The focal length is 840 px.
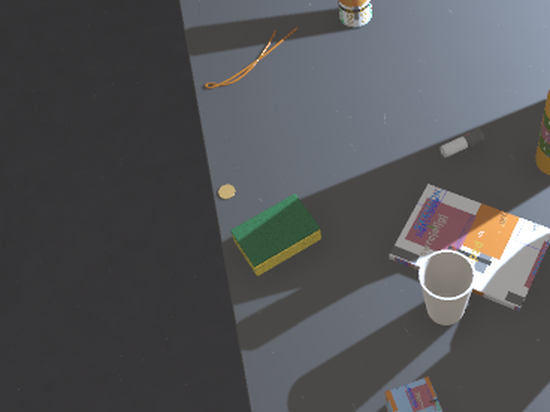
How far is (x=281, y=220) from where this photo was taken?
3.849ft

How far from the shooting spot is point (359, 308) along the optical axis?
1.12 metres

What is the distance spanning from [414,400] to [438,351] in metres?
0.13

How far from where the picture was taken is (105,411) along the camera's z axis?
71.09 inches

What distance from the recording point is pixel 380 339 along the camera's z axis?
109.0 centimetres

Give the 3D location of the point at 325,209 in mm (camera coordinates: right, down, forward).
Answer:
(72, 5, 1210)

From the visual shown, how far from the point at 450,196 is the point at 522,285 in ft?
0.55

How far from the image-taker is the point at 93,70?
2.35 m

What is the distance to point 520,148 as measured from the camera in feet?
3.99

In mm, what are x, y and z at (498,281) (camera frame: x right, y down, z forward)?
(294, 99, 1097)

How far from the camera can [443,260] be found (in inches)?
41.34

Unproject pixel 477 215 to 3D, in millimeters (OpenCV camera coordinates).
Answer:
(280, 13, 1155)

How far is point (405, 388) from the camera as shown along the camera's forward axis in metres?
0.96

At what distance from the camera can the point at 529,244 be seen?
1.12 metres
